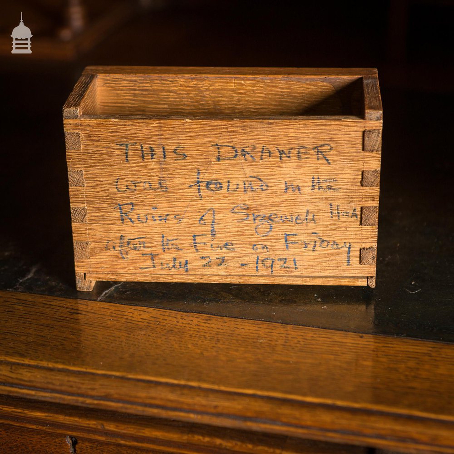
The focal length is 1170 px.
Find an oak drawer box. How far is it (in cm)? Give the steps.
Position in the image: (224, 175)
Opposite edges: (70, 173), (378, 175)
Apparent span = sqrt((378 - 70)**2 + (175 - 173)**2) = 308 px
True span ~ 17.0 cm
Depth = focal length * true span / apparent span = 1170 * 17.0 / 308 = 64.6 cm
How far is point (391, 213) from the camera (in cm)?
74.8
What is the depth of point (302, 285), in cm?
67.0
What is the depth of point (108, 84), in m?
0.69
